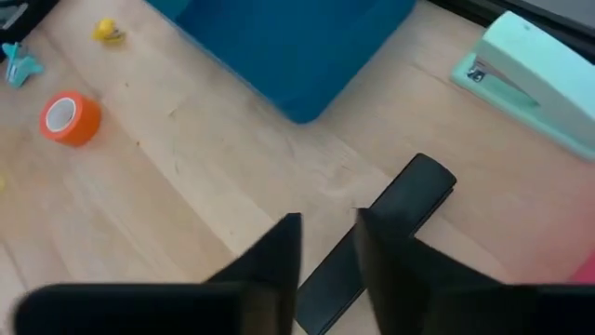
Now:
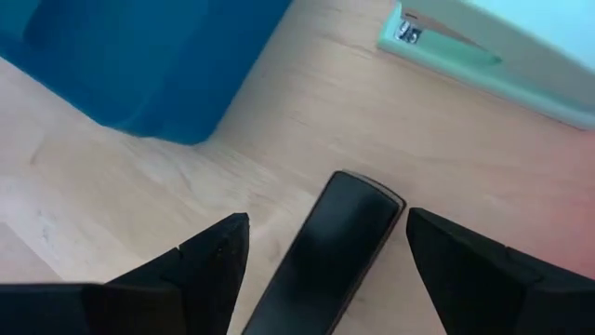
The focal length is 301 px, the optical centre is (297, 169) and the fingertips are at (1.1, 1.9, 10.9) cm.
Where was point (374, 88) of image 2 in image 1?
[442, 108]
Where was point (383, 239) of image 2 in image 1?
[439, 202]
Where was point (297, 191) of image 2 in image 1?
[374, 168]
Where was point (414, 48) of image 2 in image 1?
[477, 85]
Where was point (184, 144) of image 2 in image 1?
[293, 122]
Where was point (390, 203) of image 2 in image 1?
[450, 177]
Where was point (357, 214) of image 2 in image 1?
[428, 181]
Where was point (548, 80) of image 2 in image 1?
[569, 124]
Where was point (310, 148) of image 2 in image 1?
[388, 141]
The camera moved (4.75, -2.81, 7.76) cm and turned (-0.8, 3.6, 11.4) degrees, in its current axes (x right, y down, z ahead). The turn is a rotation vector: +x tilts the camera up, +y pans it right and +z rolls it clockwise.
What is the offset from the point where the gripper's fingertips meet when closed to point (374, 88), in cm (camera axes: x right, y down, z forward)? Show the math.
Match in image 1: (442, 108)
Lens distortion: small
With the camera's turn undone = (442, 108) rotated by (0.8, -3.6, -11.4) degrees = (405, 80)
Parallax in x = 405 - 374 = 31 px
Pixels from centre = 405 - 297 = 108 px
Depth = (focal length * move right - pixels from centre * move ahead) / parallax = (301 * 4.75 - 108 * 7.76) / 31 = (1429.75 - 838.08) / 31 = 591.67 / 31 = 19.1 cm
Right of the camera = (x - centre x) * depth / focal length = (374 - 297) * 19.1 / 301 = 4.9 cm
Down from the camera = (y - centre y) * depth / focal length = (88 - 169) * 19.1 / 301 = -5.1 cm
From the fingertips = (right, down, depth) - fingertips = (4.9, -5.1, 19.1) - (1.1, 1.9, 10.9) = (3.8, -7.0, 8.2) cm
Would the fingertips close on that exact spot? no
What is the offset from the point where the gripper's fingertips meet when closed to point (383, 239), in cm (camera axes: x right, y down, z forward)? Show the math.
Match in image 1: (439, 202)
Lens distortion: small
With the camera's turn undone = (439, 202) rotated by (0.8, -3.6, -11.4) degrees = (420, 171)
Parallax in y = 171 - 239 = -68 px
Pixels from centre = 171 - 169 = 2 px
Depth = (focal length * move down - pixels from centre * move ahead) / parallax = (301 * (-2.81) - 2 * 7.76) / (-68) = (-845.81 - 15.52) / (-68) = -861.33 / (-68) = 12.7 cm
Right of the camera = (x - centre x) * depth / focal length = (383 - 297) * 12.7 / 301 = 3.6 cm
Down from the camera = (y - centre y) * depth / focal length = (239 - 169) * 12.7 / 301 = 3.0 cm
From the fingertips = (right, down, depth) - fingertips = (3.6, 3.0, 12.7) - (1.1, 1.9, 10.9) = (2.5, 1.1, 1.8) cm
Would the fingertips close on that exact spot? maybe
